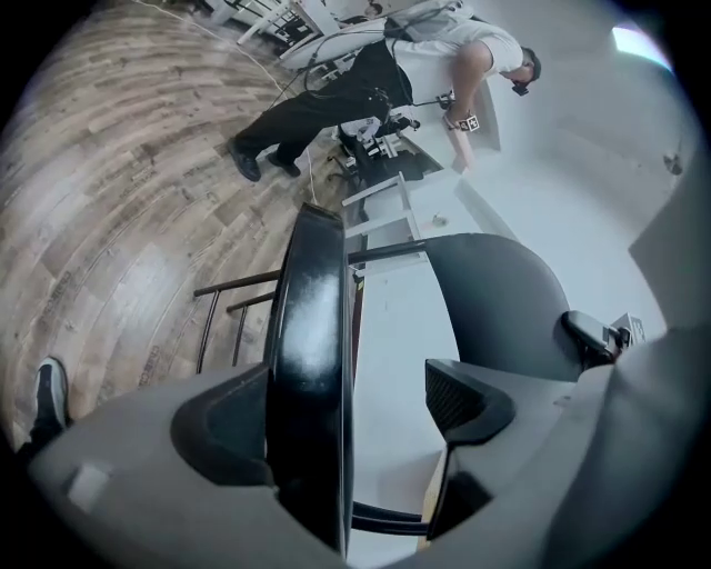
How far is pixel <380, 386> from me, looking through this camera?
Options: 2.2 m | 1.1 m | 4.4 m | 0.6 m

1.1 m

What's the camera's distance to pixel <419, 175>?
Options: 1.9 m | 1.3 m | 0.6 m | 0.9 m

1.9 m

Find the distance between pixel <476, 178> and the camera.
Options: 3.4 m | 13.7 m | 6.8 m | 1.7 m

1.7 m

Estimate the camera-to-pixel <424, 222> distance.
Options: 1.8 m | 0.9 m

1.8 m

